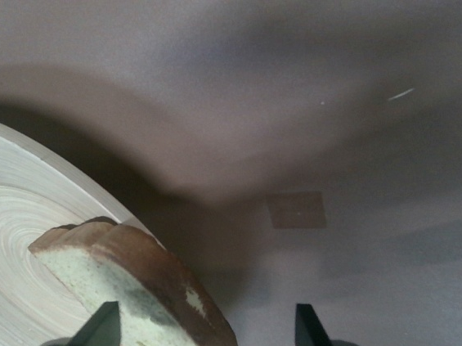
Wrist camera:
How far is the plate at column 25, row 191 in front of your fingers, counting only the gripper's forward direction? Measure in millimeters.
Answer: 51 mm forward.
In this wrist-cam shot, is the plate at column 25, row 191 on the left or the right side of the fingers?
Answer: Looks like left.
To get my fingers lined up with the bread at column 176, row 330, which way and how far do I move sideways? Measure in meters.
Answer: Maybe 0.015 m left.
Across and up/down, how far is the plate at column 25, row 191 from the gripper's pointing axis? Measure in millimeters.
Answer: It's 124 mm left and 58 mm up in the gripper's frame.
